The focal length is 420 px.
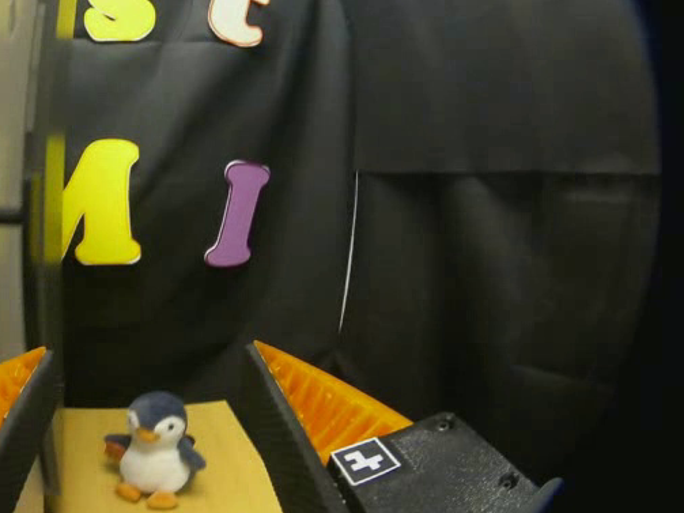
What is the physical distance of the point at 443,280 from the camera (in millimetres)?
1003

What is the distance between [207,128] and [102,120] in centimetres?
24.8

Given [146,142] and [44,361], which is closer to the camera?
[44,361]

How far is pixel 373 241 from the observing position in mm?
1140

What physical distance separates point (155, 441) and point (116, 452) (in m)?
0.11

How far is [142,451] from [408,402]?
29.70 inches

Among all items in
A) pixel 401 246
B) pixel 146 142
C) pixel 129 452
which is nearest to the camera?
pixel 129 452

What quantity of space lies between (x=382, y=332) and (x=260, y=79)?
81.6cm

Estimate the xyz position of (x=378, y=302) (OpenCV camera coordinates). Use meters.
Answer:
(0.112, 0.142, 1.136)

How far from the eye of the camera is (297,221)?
41.93 inches

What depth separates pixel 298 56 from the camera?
989 millimetres

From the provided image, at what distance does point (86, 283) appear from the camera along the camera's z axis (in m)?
0.77

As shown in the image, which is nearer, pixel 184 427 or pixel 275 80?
pixel 184 427

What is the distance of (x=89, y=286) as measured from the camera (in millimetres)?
779

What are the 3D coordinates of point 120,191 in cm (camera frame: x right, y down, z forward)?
(-46.9, -15.8, 77.4)

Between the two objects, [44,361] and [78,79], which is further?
[78,79]

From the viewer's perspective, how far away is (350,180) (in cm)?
114.2

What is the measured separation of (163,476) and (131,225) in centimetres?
61.8

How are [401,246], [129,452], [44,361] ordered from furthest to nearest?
[401,246] → [129,452] → [44,361]

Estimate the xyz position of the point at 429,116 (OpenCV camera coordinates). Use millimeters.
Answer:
(254, -366, 957)

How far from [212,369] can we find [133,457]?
0.55m

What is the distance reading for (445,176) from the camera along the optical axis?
96.6 centimetres

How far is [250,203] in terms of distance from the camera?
3.217 ft
